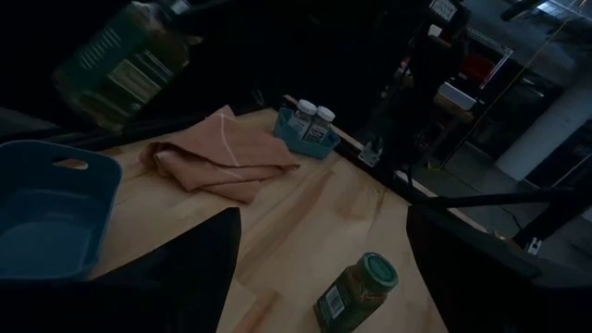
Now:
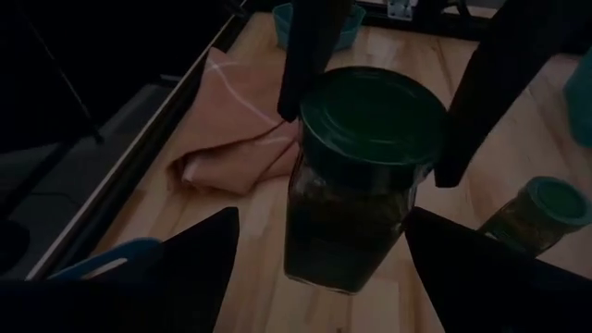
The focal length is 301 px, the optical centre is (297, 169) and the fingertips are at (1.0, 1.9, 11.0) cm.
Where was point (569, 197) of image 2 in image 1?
[386, 268]
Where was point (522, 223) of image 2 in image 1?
[354, 279]
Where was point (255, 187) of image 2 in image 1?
[199, 191]
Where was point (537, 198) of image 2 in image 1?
[367, 264]
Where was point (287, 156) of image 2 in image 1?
[232, 186]
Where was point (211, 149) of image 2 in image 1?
[186, 152]
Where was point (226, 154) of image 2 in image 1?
[193, 160]
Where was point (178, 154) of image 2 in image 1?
[163, 140]
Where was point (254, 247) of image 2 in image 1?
[171, 222]
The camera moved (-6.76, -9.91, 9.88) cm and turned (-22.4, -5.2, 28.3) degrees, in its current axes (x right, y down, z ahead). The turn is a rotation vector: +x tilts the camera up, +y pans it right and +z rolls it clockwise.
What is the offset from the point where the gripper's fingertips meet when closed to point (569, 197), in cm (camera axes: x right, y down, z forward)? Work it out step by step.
In image 1: (386, 268)
Lens distortion: small
Without the rotation = (386, 268) rotated by (22.4, 5.2, -28.3) degrees = (422, 92)
Shift in x = 422 − 569 = -147 px
Pixels from centre = 422 − 297 = 125 px
Depth = (focal length × move right − pixels from centre × move ahead) / shift = (301 × (-6.76) − 125 × 9.88) / (-147) = (-2034.76 − 1235) / (-147) = -3269.76 / (-147) = 22.2 cm
Right of the camera ≈ 20.3 cm
Down from the camera ≈ 2.1 cm
Offset = (right, down, depth) − fingertips = (20.3, 2.1, 22.2) − (1.0, 1.9, 11.0) = (19.3, 0.2, 11.2) cm
Would closing now pinch that exact spot? no
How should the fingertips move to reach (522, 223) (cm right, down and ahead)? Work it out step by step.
In image 1: (354, 279)
Lens distortion: small
Without the rotation = (354, 279) rotated by (22.4, 5.2, -28.3) degrees = (396, 117)
Shift in x = 396 − 522 = -126 px
Pixels from centre = 396 − 297 = 99 px
Depth = (focal length × move right − pixels from centre × move ahead) / shift = (301 × (-6.76) − 99 × 9.88) / (-126) = (-2034.76 − 978.12) / (-126) = -3012.88 / (-126) = 23.9 cm
Right of the camera ≈ 18.1 cm
Down from the camera ≈ 4.4 cm
Offset = (right, down, depth) − fingertips = (18.1, 4.4, 23.9) − (1.0, 1.9, 11.0) = (17.1, 2.5, 12.9) cm
Would closing now pinch that exact spot? no
